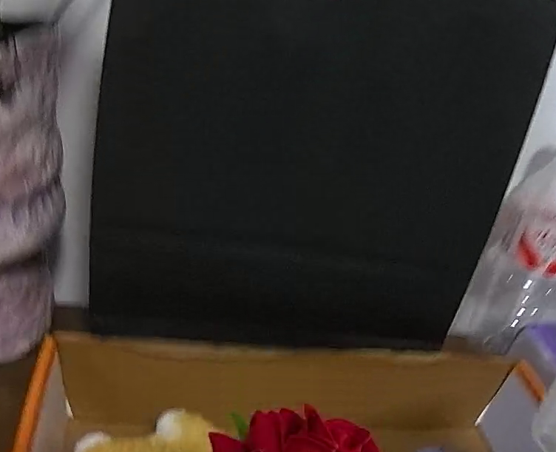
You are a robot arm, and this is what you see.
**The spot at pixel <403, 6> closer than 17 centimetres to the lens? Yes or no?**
No

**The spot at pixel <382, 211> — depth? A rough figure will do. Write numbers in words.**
Thirty-four centimetres

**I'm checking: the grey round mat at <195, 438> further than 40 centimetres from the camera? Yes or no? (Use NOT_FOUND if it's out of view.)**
NOT_FOUND

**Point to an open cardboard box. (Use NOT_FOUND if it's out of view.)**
<290, 382>

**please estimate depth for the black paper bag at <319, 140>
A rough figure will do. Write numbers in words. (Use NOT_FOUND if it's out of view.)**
Thirty-one centimetres

